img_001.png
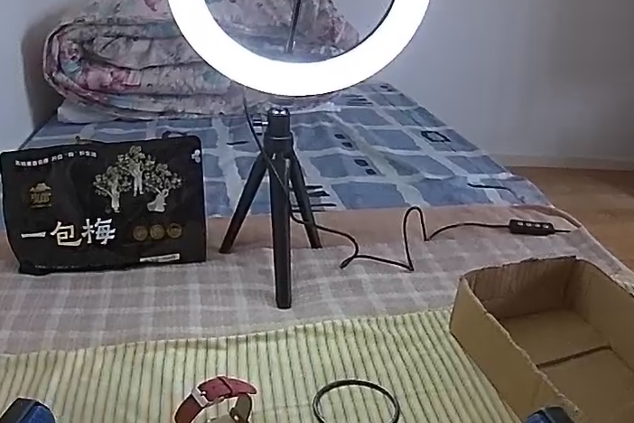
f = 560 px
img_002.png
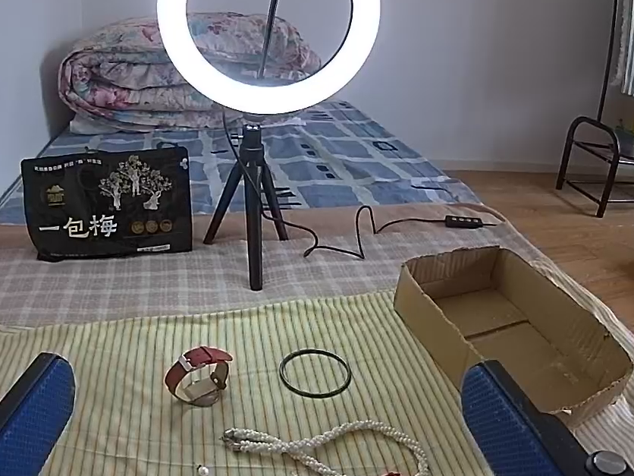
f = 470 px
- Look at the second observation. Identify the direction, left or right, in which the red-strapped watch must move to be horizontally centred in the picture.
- Right
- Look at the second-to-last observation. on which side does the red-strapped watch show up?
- Left
